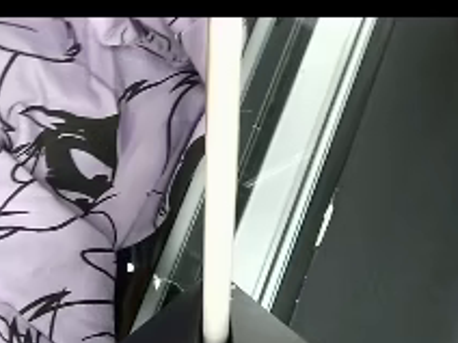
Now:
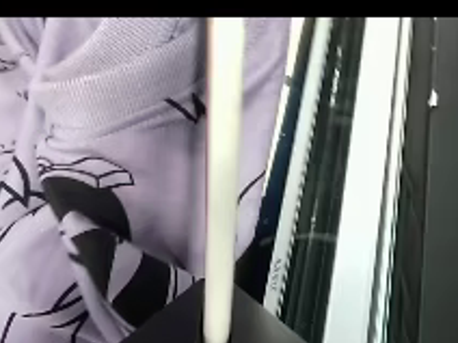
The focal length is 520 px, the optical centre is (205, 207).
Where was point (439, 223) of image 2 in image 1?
out of view
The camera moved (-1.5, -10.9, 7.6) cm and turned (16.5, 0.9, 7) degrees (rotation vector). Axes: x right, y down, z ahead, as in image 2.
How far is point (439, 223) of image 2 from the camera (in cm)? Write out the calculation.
In image 1: out of view, so can't triangulate
Depth ~ 35.7 cm
